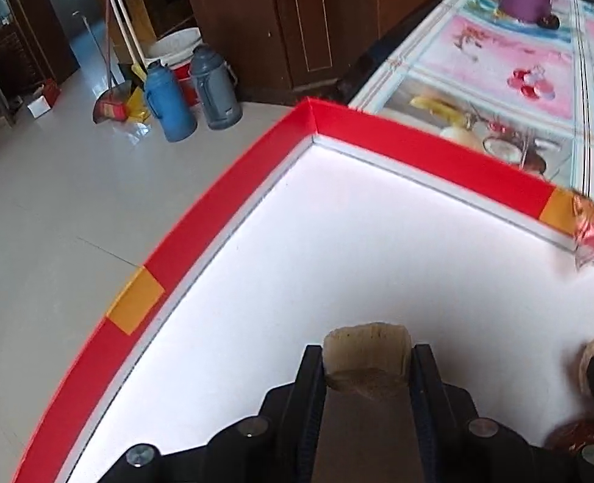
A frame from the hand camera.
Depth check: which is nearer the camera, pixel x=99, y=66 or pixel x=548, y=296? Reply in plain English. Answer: Should be pixel x=548, y=296.
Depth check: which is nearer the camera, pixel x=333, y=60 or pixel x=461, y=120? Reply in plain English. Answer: Should be pixel x=461, y=120.
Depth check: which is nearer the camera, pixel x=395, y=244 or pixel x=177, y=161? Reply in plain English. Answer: Should be pixel x=395, y=244.
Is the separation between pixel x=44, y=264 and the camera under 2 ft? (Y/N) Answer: N
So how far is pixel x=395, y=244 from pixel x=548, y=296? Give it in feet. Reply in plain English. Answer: It's about 0.2 ft.
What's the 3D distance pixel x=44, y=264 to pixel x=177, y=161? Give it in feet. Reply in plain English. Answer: They're about 2.4 ft apart.
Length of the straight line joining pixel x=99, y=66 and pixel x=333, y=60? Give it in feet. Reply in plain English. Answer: Just about 7.2 ft.
